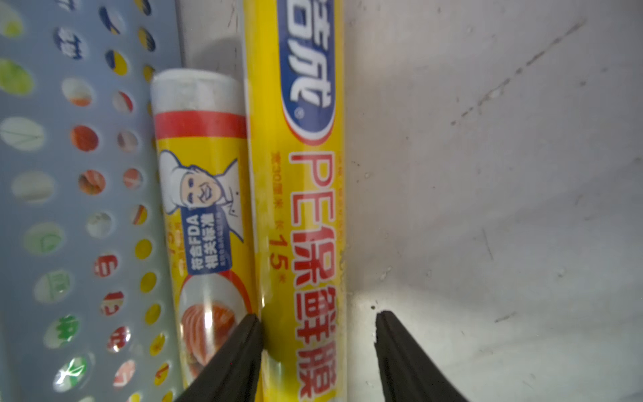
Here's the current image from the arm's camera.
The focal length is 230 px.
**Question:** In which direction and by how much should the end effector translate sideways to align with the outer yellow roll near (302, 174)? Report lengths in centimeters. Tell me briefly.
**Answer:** Something like 0.6 centimeters to the left.

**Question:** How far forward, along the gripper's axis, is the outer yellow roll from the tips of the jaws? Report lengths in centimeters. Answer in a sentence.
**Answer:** The outer yellow roll is 0.9 centimeters ahead.

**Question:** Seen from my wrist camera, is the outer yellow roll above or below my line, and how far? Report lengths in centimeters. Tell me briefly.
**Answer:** 6.0 centimeters up.

